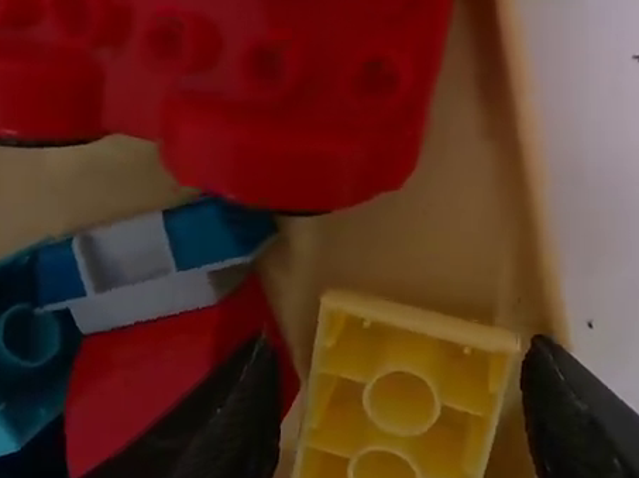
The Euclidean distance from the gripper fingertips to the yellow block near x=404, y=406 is 7 millimeters.
